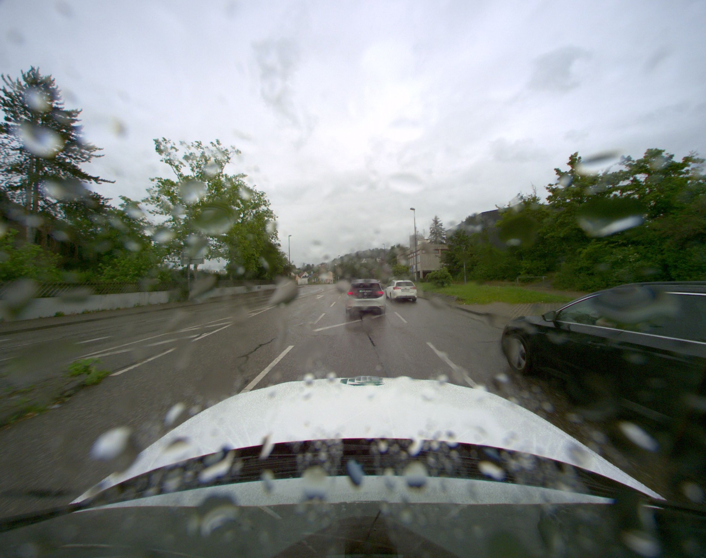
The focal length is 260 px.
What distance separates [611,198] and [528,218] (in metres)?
6.69

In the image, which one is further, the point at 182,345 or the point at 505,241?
the point at 505,241

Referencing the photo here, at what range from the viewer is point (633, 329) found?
253 cm

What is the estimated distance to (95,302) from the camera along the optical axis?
14.6 m

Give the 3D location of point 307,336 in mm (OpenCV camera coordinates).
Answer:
(-1388, 1576, 7211)

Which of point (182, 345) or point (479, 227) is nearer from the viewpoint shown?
point (182, 345)

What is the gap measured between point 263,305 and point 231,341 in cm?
1081

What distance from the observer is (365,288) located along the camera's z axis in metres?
11.0

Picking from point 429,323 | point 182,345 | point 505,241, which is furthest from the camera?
point 505,241

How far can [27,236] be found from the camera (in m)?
21.1

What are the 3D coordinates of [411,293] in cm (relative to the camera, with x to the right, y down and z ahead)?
(340, 103, 1679)

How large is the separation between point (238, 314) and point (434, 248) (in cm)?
4353

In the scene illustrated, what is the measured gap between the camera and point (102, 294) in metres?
15.0

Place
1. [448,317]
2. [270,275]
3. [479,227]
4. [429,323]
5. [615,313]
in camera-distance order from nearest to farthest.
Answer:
1. [615,313]
2. [429,323]
3. [448,317]
4. [479,227]
5. [270,275]

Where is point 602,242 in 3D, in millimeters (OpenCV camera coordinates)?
(16402, -2280, 17690)

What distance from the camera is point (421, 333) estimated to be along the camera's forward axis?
744cm

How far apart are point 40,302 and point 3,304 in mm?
1225

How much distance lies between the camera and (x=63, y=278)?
600 inches

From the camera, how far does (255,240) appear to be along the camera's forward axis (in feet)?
103

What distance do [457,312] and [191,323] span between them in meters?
10.8

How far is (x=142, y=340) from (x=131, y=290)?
43.9 ft

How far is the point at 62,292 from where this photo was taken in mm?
13317
